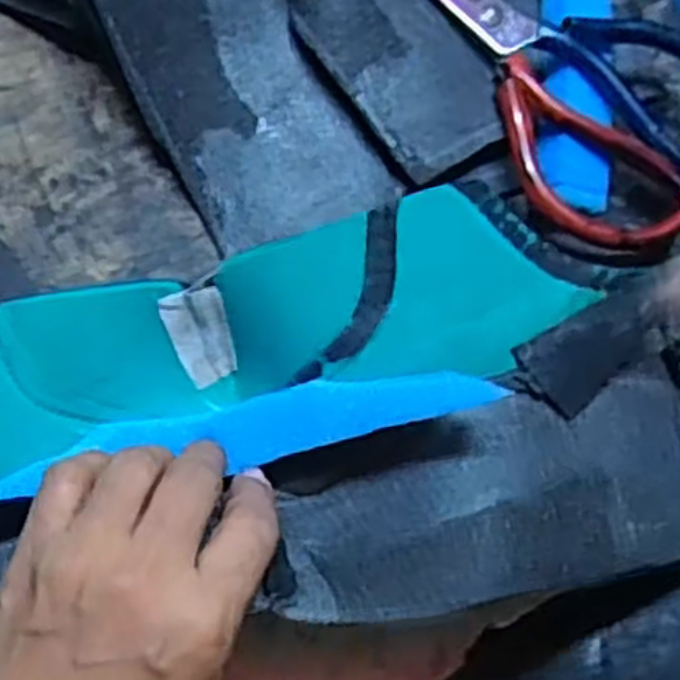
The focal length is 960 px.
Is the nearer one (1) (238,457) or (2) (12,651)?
(2) (12,651)

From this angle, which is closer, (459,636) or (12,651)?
(12,651)

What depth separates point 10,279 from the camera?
1.371 feet

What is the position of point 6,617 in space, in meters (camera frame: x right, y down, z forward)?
(-0.098, 0.082, 0.266)

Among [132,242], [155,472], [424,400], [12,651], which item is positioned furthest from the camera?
[132,242]

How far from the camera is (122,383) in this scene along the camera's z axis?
1.167 feet

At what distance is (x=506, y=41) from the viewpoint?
461mm

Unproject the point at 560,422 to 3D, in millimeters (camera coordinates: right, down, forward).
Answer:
(79, 31, 365)

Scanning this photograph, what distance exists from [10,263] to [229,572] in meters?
0.213

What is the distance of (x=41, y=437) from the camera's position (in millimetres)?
340

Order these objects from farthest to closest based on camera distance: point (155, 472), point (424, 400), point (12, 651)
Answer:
point (424, 400)
point (155, 472)
point (12, 651)

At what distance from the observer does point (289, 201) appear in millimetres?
442

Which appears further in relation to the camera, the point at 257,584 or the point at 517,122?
the point at 517,122

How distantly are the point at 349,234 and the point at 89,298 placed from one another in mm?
97

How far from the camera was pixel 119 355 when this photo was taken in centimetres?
35.4

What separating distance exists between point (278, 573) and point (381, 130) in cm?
21.8

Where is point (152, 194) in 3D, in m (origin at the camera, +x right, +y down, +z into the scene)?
(-0.088, -0.067, 0.449)

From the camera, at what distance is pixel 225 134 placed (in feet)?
1.459

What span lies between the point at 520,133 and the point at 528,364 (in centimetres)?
13.0

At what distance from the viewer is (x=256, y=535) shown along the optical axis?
29.1 centimetres

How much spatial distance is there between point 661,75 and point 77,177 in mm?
286

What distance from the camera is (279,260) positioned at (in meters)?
0.356

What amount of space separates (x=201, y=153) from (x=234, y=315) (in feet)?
0.354
